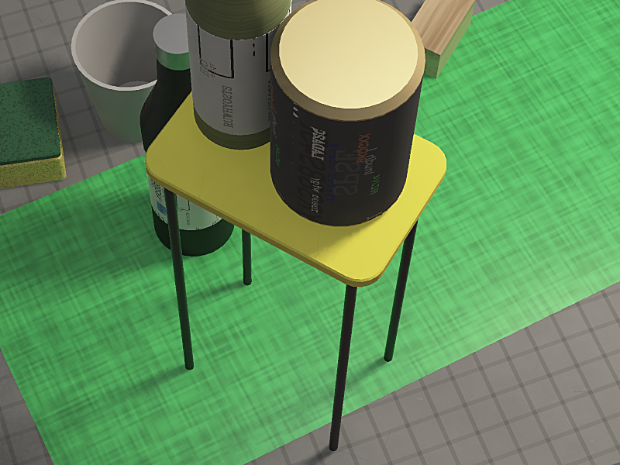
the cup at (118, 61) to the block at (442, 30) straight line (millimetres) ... 250
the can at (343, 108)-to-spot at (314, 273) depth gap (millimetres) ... 387
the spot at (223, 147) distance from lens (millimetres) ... 796
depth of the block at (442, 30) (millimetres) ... 1135
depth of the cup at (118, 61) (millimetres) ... 1116
